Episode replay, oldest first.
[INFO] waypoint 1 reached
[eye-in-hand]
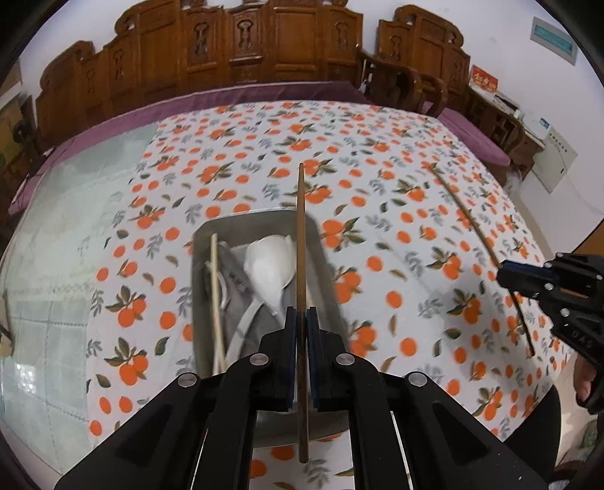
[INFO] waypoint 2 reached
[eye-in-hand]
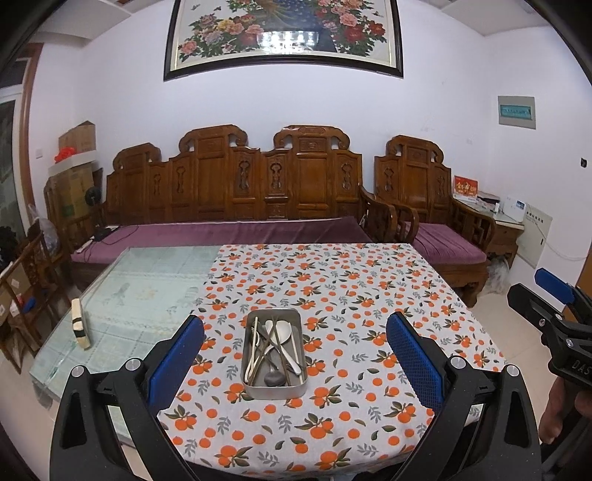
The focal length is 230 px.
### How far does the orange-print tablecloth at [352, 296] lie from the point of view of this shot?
Close to 25.5 inches.

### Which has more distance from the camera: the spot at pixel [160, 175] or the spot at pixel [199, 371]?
The spot at pixel [160, 175] is more distant.

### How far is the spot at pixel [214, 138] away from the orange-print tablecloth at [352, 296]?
Looks like 54.7 inches.

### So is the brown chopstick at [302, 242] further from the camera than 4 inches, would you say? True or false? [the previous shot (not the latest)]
true

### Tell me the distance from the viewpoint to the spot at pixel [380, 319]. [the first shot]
About 9.2 inches.

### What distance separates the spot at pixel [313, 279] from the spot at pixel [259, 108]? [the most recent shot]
They're about 50.2 inches apart.

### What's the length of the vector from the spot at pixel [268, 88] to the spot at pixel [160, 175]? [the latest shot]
About 40.0 inches apart.

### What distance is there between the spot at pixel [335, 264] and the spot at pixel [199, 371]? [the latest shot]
I'd say 22.4 inches.

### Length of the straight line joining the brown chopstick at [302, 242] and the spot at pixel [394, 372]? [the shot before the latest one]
Roughly 6.6 inches.

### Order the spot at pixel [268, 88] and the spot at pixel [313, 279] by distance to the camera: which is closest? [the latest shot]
The spot at pixel [313, 279], I think.

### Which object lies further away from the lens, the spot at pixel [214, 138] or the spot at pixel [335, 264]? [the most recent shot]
The farther one is the spot at pixel [214, 138].

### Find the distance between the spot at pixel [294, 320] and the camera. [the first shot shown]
I'd say 4.3 inches.

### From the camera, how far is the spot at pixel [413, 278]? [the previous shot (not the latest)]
The depth is 10.3 inches.

